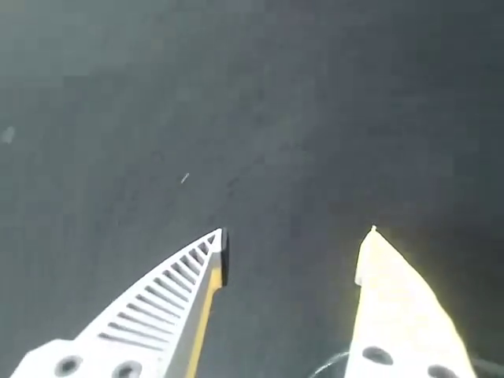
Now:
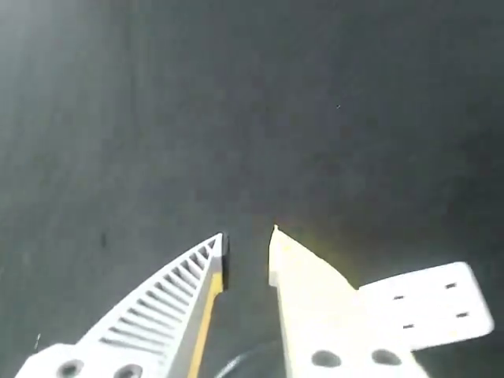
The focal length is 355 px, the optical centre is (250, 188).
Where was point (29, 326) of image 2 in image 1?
[185, 182]
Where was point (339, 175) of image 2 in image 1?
out of view
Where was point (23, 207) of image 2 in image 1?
[184, 69]
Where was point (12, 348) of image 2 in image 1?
[169, 199]
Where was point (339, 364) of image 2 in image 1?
on the gripper
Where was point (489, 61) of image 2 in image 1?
out of view
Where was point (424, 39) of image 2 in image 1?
out of view
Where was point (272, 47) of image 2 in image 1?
out of view
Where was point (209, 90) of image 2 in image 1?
out of view
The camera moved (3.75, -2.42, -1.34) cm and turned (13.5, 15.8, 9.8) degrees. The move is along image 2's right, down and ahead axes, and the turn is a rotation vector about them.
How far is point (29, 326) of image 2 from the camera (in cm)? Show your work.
In image 1: (185, 182)
Lens distortion: small
Without the rotation = (185, 182) rotated by (-13.5, -15.8, -9.8) degrees = (79, 293)
Disparity in x = 79 - 29 = 50 px
Pixels from centre = 79 - 250 = -171 px
Depth = (focal length * move right - pixels from centre * move ahead) / disparity = (355 * 3.75 - (-171) * (-1.34)) / 50 = (1331.25 - 229.14) / 50 = 1102.11 / 50 = 22.0 cm
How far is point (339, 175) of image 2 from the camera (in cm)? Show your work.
In image 1: out of view, so can't triangulate
Depth ≈ 21.2 cm
